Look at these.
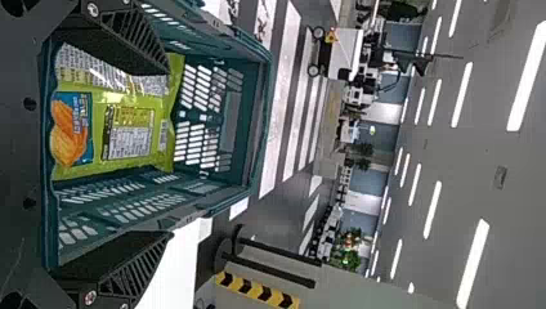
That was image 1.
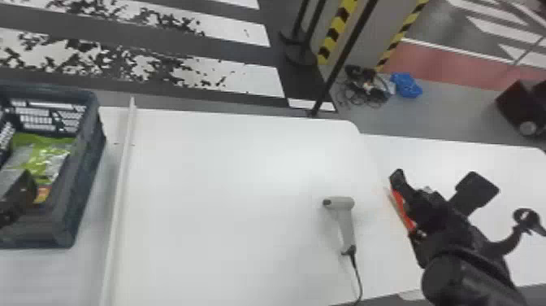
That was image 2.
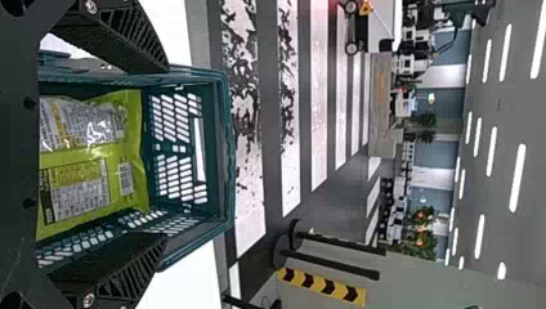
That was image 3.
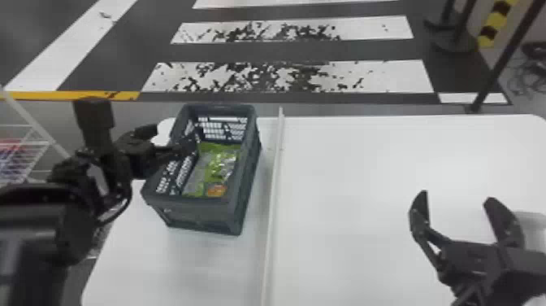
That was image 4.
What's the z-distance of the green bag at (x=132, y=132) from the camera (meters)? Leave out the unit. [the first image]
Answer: 0.31
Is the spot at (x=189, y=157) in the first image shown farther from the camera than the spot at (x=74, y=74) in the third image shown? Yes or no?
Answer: Yes
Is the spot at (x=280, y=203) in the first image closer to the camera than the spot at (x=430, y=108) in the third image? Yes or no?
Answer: Yes
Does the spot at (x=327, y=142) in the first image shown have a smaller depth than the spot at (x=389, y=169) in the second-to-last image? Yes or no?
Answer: Yes
